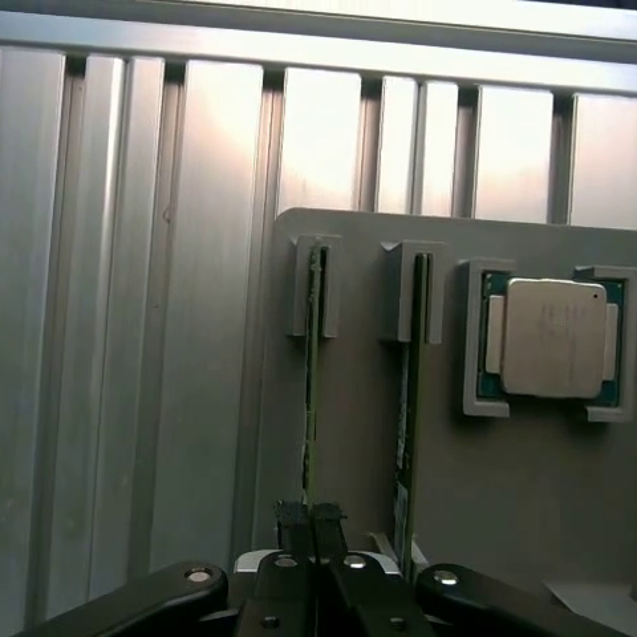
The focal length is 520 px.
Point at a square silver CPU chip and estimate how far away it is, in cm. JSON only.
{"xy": [554, 339], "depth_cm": 19.0}
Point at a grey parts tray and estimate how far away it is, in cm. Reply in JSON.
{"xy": [542, 491], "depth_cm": 20.3}
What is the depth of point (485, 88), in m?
0.213
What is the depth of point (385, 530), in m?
0.200
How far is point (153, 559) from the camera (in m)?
0.204
